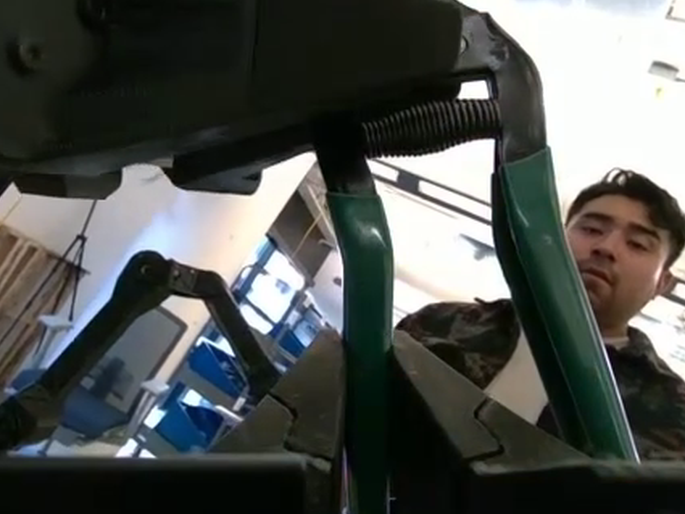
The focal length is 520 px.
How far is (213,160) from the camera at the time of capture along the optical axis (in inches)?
5.07

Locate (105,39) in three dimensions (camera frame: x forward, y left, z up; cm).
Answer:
(9.0, 4.2, 3.9)

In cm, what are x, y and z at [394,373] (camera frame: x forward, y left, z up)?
(8.7, -0.8, -1.9)

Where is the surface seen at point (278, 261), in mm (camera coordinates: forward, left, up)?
(4538, 571, -43)

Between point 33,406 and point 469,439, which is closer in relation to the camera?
point 469,439

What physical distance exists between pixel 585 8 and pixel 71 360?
1999 millimetres

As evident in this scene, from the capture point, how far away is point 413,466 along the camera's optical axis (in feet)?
0.25

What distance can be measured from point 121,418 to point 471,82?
293.0cm

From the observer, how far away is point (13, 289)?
3.28 m

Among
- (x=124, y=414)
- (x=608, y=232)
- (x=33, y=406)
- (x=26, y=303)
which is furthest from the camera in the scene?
(x=26, y=303)

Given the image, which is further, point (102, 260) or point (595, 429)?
point (102, 260)

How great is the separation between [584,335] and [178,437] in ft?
12.34

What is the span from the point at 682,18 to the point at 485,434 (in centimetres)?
245.9

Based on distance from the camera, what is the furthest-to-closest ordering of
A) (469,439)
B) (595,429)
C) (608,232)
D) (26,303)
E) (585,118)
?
(26,303) → (585,118) → (608,232) → (595,429) → (469,439)

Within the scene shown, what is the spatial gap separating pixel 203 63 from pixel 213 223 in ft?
11.60

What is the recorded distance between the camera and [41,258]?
10.915ft

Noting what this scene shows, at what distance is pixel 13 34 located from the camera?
0.248 feet

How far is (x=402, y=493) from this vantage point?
8.3cm

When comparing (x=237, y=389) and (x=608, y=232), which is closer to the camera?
(x=608, y=232)

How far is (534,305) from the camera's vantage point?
98mm

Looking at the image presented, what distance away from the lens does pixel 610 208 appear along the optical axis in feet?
3.42

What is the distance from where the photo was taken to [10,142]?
0.08 m

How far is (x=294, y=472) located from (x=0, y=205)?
142.88 inches
